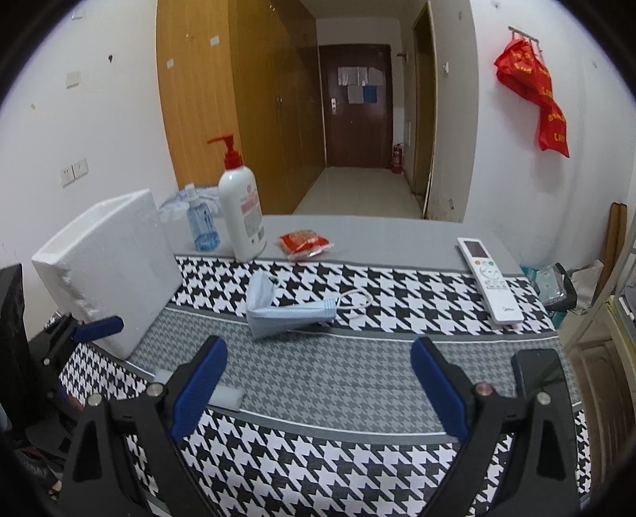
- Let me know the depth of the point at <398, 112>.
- Estimated at 2.899 metres.
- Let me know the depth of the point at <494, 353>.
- Estimated at 0.211 metres.
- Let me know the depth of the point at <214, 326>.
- Estimated at 0.280 metres.
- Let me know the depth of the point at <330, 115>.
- Estimated at 3.140 metres.
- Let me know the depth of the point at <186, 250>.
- Estimated at 0.437 metres.
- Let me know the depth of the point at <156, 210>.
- Estimated at 0.277 metres.
